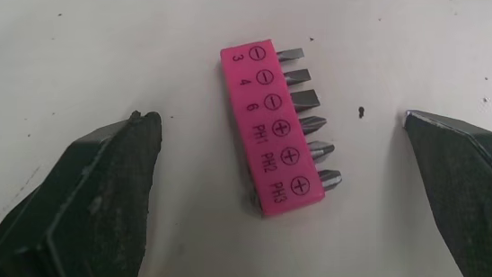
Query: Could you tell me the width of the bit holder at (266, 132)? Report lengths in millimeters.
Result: 15
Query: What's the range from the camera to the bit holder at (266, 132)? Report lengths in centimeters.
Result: 9
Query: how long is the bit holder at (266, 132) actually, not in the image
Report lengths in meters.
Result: 0.05
